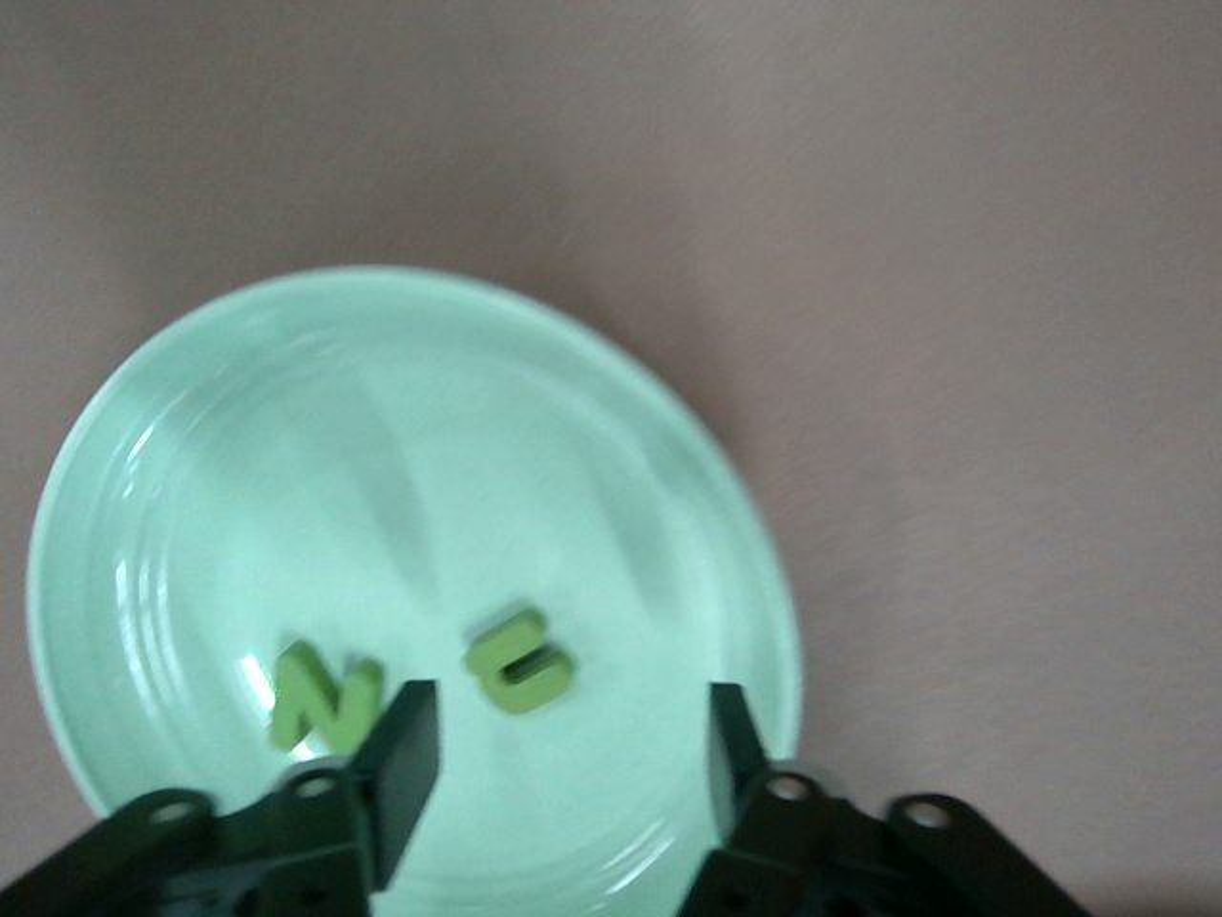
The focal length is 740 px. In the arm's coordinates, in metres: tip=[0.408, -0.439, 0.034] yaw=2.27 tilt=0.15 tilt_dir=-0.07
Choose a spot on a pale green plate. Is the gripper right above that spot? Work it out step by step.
Pale green plate: at (354, 459)
Spot straight below the gripper: (592, 671)
Gap right in the image ≈ -0.062 m
Gap up in the image ≈ 0.058 m
Image right, in the arm's axes = (cos(yaw), sin(yaw)) = (cos(2.27), sin(2.27)) = (-0.644, 0.765)
Image up, in the arm's axes = (-sin(yaw), cos(yaw)) = (-0.765, -0.644)
Move = gap right × image right + gap up × image up = -0.062 × (-0.644, 0.765) + 0.058 × (-0.765, -0.644) = (-0.004, -0.085) m
Target = tip + move = (0.408, -0.439) + (-0.004, -0.085) = (0.404, -0.524) m
Distance to move = √((-0.004)² + (-0.085)²) = 0.085 m
Lined up (within 0.02 m)? 0.085 ≥ 0.02, so no
